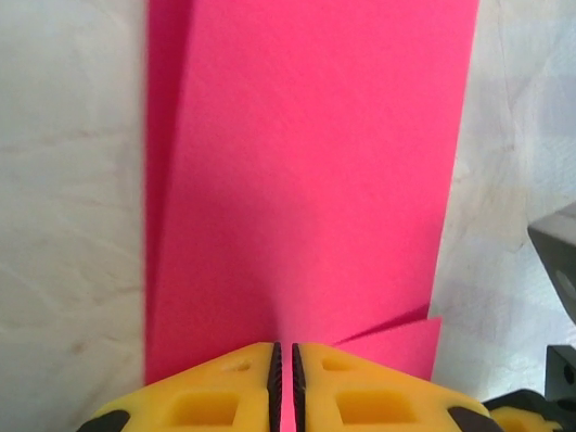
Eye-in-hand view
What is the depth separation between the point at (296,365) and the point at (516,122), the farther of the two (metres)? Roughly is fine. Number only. 0.09
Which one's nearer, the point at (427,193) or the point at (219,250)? point at (219,250)
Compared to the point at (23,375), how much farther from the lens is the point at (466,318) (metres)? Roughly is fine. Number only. 0.11
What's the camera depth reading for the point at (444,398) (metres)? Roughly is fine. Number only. 0.07
